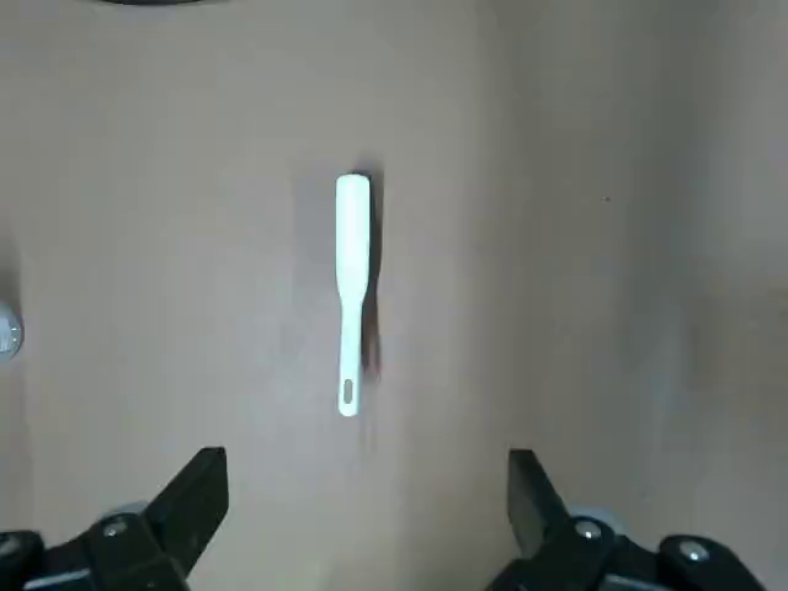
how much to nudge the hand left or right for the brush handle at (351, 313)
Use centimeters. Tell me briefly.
Estimate: 5.1 centimeters left.
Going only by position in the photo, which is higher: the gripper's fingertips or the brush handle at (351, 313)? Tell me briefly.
The brush handle at (351, 313) is higher in the photo.
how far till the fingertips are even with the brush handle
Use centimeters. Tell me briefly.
Something like 40.8 centimeters.
